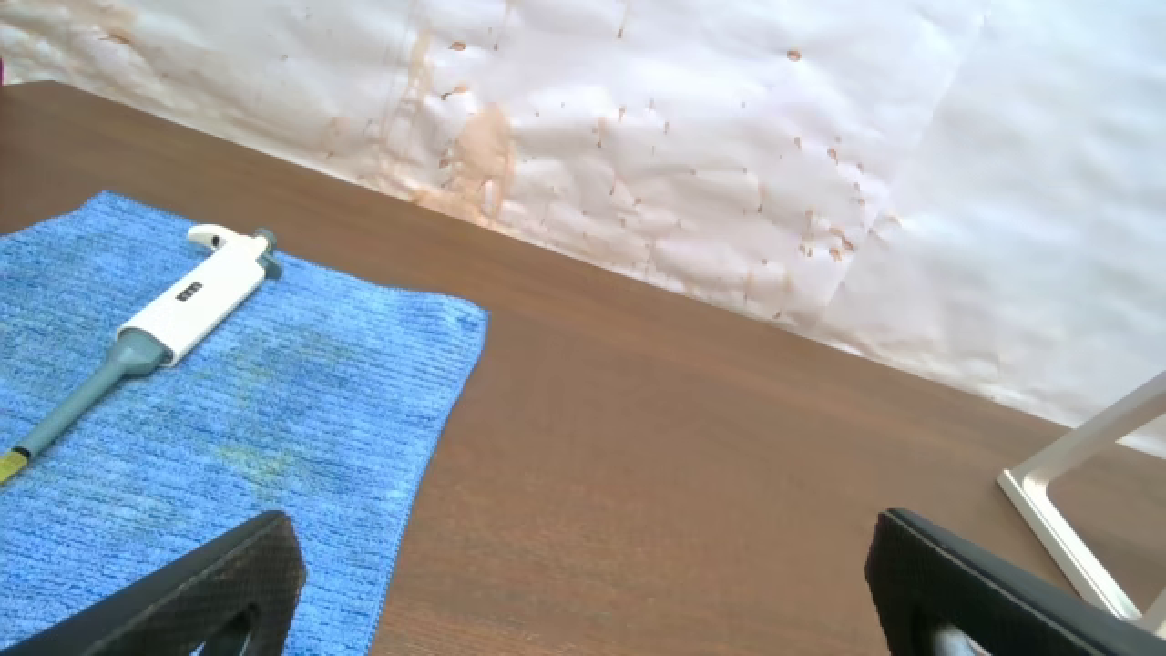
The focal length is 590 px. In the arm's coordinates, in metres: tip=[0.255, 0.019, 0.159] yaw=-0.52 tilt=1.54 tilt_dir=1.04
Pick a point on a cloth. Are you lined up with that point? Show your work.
Cloth: pixel (294, 438)
Spot straight below the gripper: below the image
Gap right in the image: about -0.108 m
Gap up in the image: about 0.164 m
Image right, in the arm's axes = (cos(yaw), sin(yaw)) = (cos(-0.52), sin(-0.52)) = (0.868, -0.497)
Image up, in the arm's axes = (-sin(yaw), cos(yaw)) = (0.497, 0.868)
Move = gap right * image right + gap up * image up = -0.108 * (0.868, -0.497) + 0.164 * (0.497, 0.868) = (-0.012, 0.196) m
Target = tip + move = (0.255, 0.019) + (-0.012, 0.196) = (0.243, 0.215) m
Length of the move = sqrt((-0.012)^2 + 0.196^2) = 0.196 m
Lined up (within 0.02 m)? 0.196 >= 0.02, so no
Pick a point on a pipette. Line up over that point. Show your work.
Pipette: pixel (184, 310)
Spot straight below the gripper: below the image
Gap right in the image: about -0.198 m
Gap up in the image: about 0.216 m
Image right, in the arm's axes = (cos(yaw), sin(yaw)) = (cos(-0.52), sin(-0.52)) = (0.868, -0.497)
Image up, in the arm's axes = (-sin(yaw), cos(yaw)) = (0.497, 0.868)
Move = gap right * image right + gap up * image up = -0.198 * (0.868, -0.497) + 0.216 * (0.497, 0.868) = (-0.065, 0.286) m
Target = tip + move = (0.255, 0.019) + (-0.065, 0.286) = (0.190, 0.305) m
Length of the move = sqrt((-0.065)^2 + 0.286^2) = 0.293 m
Lined up already (within 0.02 m)? 0.293 >= 0.02, so no
